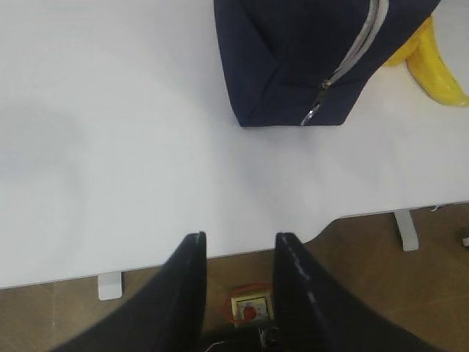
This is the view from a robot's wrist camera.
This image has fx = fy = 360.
> What's the sideways correction so the jaws line up with the bag at x=300, y=59? Reply in plain English.
Roughly 5.6 centimetres right.
> Looking down the gripper's axis, how far ahead of the tips is the bag at x=300, y=59? Reply in plain English.
23.6 centimetres or so.
> Need the vertical delta between the gripper's pointing axis and the bag at x=300, y=59 in tool coordinates. Reply in plain English.
Go 4.4 centimetres up.
